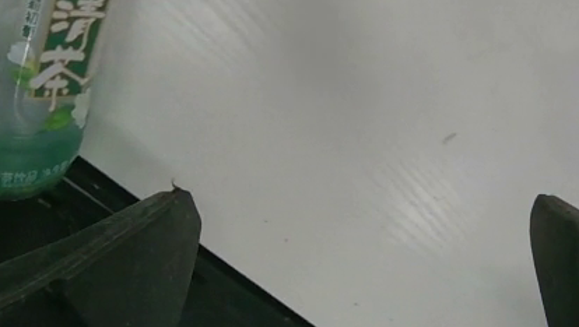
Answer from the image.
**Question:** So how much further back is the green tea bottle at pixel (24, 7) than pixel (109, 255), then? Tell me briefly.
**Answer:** I'd say 112 mm.

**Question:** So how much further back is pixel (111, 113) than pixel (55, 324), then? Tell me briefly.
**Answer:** I'd say 219 mm.

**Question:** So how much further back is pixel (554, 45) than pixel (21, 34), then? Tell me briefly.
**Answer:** I'd say 75 mm.

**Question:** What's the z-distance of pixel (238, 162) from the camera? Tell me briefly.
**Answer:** About 331 mm from the camera.

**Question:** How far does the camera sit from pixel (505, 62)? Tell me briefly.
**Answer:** Close to 306 mm.

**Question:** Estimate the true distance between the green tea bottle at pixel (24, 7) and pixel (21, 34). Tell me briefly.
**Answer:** approx 10 mm

